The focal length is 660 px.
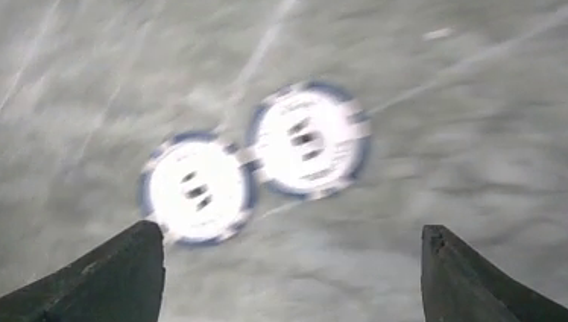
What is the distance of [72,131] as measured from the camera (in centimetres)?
24.1

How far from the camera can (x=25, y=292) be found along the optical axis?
103 mm

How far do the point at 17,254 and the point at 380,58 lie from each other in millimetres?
149

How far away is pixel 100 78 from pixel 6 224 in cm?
6.4

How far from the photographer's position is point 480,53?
216mm

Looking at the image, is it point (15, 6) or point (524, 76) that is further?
point (15, 6)

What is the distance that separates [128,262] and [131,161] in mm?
119

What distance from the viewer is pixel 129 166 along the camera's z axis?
238mm

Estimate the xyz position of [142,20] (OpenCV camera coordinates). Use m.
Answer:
(-0.050, -0.050, 0.235)

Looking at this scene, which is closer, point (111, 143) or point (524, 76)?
point (524, 76)

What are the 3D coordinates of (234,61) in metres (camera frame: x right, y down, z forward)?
(-0.017, -0.035, 0.230)

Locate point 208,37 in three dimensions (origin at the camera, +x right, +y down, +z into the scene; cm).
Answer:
(-2.6, -4.3, 23.1)

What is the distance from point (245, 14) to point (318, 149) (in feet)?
0.175

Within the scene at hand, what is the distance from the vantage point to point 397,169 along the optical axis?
22.1 centimetres

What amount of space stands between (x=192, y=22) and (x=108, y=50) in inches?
1.27

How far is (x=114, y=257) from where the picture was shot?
119 mm

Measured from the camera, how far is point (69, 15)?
23.9 centimetres

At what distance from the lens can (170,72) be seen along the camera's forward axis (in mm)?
234

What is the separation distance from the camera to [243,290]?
23.2 centimetres

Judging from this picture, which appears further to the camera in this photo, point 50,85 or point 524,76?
point 50,85

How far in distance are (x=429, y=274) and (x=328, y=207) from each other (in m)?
0.093
